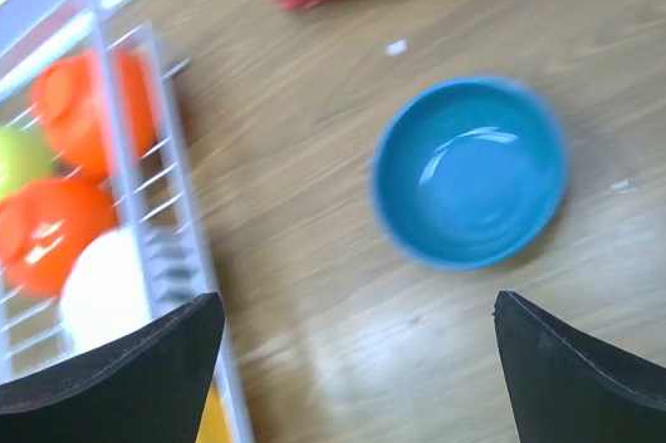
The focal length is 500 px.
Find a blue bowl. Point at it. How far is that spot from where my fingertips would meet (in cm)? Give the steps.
Where the fingertips would meet: at (356, 305), depth ≈ 14.9 cm
Blue bowl: at (471, 161), depth ≈ 32.2 cm
Forward = object depth - fingertip depth = 32.2 - 14.9 = 17.3 cm
Right of the fingertips ≈ 6.8 cm
Down from the fingertips ≈ -7.1 cm
Total distance = √(forward² + right² + down²) = √(17.3² + 6.8² + (-7.1)²) = 19.9 cm
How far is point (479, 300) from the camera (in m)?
0.319
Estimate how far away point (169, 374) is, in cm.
11.1
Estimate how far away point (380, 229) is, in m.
0.356
